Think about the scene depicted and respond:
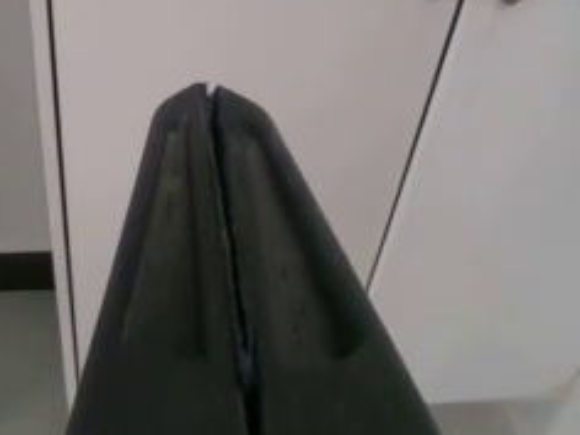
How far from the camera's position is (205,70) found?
487mm

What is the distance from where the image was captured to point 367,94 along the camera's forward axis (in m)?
0.530

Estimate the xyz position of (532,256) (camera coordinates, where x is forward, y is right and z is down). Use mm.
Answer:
(693, 190, 30)

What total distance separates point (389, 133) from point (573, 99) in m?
0.124

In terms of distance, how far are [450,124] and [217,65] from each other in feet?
0.566

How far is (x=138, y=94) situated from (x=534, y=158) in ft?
0.953

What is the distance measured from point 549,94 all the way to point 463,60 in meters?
0.073

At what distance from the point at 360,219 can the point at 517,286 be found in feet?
0.589

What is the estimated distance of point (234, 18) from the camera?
0.465 metres

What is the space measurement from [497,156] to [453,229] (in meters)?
0.077

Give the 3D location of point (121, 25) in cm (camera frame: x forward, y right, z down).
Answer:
(45.1, -9.8, -11.2)

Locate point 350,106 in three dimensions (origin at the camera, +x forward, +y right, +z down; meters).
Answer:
(0.535, 0.037, -0.073)

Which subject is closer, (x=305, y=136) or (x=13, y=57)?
(x=305, y=136)

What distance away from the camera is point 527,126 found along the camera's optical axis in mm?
581

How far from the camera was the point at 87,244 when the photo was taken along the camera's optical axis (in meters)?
0.584

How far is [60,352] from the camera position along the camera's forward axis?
3.106ft

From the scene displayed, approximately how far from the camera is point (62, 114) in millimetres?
490

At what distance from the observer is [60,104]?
1.585 feet

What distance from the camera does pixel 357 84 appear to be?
1.712 ft
